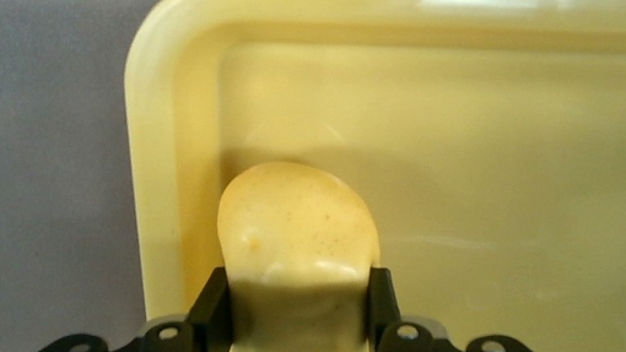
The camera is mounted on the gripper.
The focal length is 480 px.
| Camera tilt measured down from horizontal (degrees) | 67° |
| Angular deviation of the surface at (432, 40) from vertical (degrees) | 30° |
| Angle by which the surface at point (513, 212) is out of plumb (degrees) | 90° |
